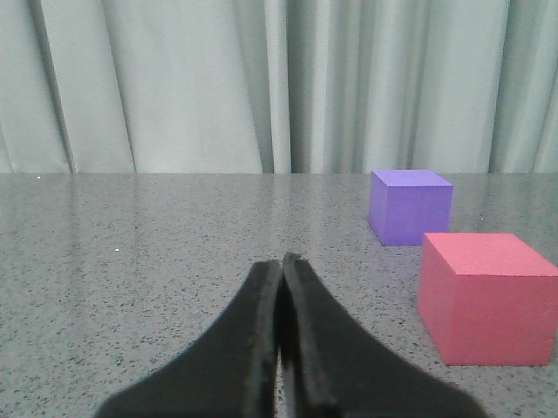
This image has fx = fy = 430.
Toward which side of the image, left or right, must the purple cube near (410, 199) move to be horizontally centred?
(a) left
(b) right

(a) left

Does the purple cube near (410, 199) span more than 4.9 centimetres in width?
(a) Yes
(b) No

(a) Yes

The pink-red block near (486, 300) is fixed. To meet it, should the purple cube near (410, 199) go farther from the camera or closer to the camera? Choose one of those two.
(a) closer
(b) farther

(a) closer

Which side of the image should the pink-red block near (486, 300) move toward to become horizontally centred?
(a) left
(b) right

(a) left

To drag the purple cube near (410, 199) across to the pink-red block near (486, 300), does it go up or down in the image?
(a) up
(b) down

(b) down

